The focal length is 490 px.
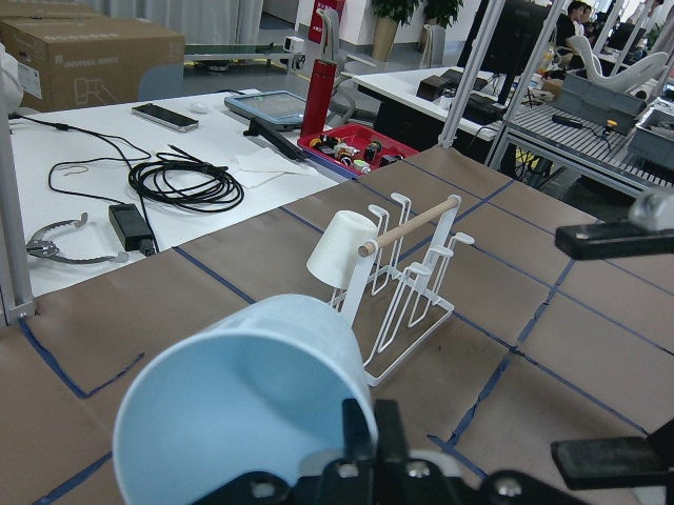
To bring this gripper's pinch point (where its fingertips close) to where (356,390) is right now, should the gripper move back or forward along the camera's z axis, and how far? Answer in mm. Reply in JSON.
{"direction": "back", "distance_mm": 20}

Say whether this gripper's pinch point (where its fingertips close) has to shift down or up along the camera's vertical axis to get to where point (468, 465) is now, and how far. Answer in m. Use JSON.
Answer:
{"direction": "down", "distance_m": 0.178}

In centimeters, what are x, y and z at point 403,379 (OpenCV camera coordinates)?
(8.3, 16.1, 62.8)

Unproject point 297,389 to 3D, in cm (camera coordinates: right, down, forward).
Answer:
(-1.8, 5.7, 20.7)

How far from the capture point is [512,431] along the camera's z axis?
600 mm

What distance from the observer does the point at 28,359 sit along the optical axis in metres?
0.518

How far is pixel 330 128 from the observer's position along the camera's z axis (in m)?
1.438

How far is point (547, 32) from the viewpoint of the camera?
1720mm

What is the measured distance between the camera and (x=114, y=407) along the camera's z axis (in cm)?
49.7

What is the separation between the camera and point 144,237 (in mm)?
824

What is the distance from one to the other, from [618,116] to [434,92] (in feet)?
2.629

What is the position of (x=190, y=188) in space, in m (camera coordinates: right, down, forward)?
(-0.312, -0.137, 1.019)

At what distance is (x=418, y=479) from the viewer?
0.110 metres

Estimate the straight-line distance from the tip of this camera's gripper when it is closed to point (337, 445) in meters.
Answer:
0.035

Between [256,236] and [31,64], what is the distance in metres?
2.405

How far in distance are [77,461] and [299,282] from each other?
378 mm

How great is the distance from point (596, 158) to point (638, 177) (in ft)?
0.494

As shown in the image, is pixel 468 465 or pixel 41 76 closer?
pixel 468 465

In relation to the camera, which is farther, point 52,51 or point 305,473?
point 52,51

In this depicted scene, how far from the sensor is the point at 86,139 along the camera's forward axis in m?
1.111

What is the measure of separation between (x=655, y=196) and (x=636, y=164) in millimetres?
1886

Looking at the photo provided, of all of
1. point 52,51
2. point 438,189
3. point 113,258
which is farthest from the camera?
point 52,51

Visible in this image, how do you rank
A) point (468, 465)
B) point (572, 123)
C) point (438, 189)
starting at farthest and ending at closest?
1. point (572, 123)
2. point (438, 189)
3. point (468, 465)

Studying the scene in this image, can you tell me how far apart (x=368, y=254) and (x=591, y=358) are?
46.2 centimetres

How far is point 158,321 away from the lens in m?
0.607

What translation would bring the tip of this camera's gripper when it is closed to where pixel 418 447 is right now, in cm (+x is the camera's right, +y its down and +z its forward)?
(7.6, 15.9, 38.8)

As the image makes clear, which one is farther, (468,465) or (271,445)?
(468,465)
